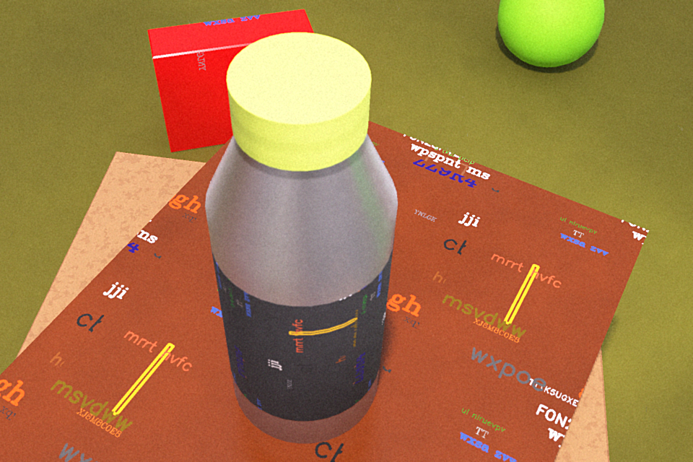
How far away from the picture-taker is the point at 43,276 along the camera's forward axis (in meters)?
0.42

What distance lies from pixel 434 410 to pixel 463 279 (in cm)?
5.4

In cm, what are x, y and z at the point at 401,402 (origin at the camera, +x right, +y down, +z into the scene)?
(1.8, 5.5, 25.4)

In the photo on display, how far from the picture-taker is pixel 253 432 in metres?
0.25

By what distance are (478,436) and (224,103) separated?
0.912 feet

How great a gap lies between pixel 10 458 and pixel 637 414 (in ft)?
0.90

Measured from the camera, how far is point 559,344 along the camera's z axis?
270 millimetres

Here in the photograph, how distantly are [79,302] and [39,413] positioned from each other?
0.141 feet

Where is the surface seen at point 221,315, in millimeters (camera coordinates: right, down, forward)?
(-43, 29, 274)

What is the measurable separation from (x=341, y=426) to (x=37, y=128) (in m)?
0.34

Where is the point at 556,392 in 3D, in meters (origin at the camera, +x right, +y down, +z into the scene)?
(0.069, 0.053, 0.258)

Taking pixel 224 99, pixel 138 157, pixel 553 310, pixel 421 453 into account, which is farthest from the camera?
pixel 224 99

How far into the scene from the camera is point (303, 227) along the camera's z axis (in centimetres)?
17.4

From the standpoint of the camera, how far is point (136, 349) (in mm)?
264

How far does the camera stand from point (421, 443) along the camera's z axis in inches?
9.66

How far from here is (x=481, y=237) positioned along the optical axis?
300 mm

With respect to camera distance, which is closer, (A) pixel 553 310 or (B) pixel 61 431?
(B) pixel 61 431

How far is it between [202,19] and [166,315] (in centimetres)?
34.8

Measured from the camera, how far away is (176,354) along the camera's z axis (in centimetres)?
26.3

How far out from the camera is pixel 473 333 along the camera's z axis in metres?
0.27

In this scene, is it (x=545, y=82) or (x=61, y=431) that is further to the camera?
(x=545, y=82)

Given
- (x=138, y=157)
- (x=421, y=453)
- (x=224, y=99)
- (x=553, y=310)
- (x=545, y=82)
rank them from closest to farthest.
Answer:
(x=421, y=453)
(x=553, y=310)
(x=138, y=157)
(x=224, y=99)
(x=545, y=82)
